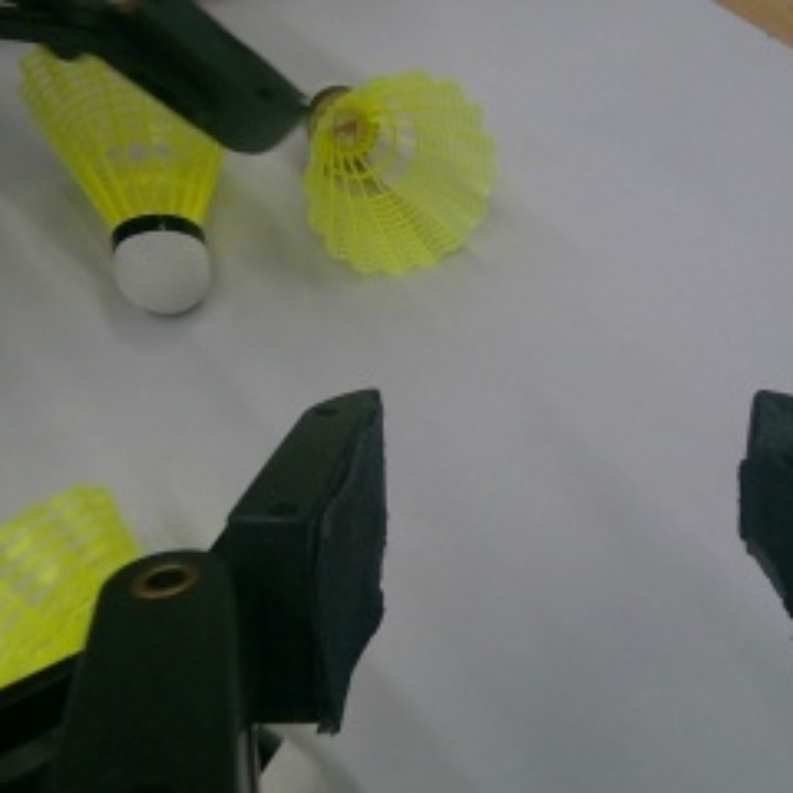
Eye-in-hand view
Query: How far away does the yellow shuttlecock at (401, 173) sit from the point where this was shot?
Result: 9.1 inches
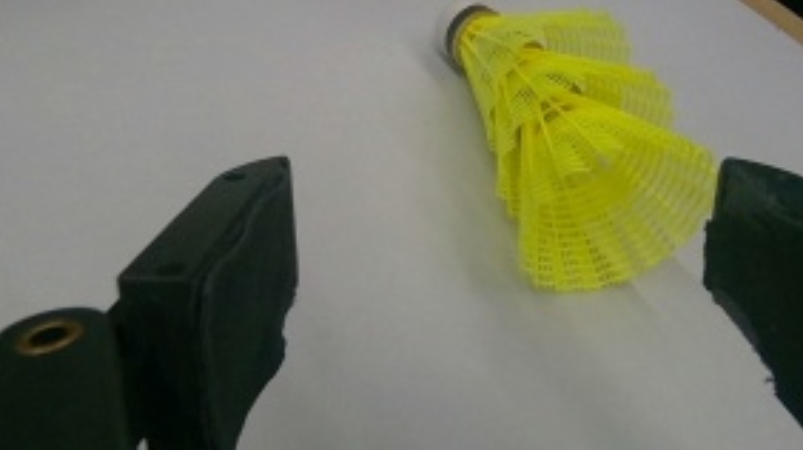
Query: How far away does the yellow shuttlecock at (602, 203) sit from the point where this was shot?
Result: 8.4 inches
